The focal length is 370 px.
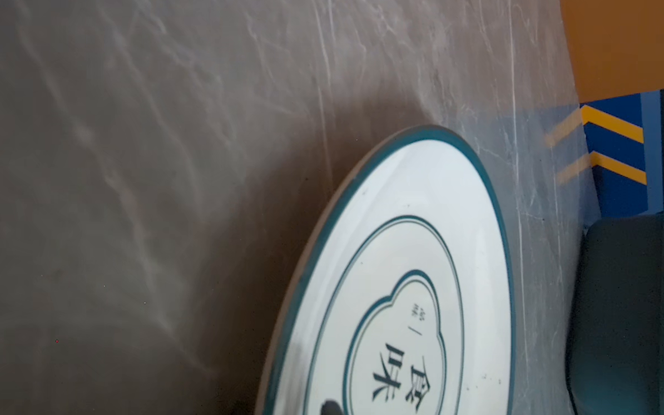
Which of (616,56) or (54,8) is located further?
(616,56)

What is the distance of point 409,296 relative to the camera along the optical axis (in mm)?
145

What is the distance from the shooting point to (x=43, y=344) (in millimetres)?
61

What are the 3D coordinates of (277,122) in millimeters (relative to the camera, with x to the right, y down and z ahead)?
(-16, -23, 105)

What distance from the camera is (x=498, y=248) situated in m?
0.193

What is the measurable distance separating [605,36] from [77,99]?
1.666ft

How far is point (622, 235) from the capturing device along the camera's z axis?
1.527 ft

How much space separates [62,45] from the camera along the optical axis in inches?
2.51

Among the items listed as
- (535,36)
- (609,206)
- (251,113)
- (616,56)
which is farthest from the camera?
(609,206)

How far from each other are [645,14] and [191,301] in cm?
49.5

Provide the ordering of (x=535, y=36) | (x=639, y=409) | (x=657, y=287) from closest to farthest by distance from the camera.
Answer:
(x=535, y=36), (x=639, y=409), (x=657, y=287)

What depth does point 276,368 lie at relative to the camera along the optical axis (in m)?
0.082

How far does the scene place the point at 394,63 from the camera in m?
0.156

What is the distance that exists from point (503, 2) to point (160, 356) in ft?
0.927

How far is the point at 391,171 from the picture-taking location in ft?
0.405

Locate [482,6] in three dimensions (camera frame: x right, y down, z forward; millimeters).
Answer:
(86, -109, 232)

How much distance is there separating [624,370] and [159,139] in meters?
0.457

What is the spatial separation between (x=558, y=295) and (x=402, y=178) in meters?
0.339

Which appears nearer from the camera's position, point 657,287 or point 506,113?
point 506,113

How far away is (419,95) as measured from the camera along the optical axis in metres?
0.172

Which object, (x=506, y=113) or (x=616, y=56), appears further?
(x=616, y=56)

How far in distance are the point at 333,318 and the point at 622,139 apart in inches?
22.08

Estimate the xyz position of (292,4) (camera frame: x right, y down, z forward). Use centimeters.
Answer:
(-1.3, -5.6, 11.0)
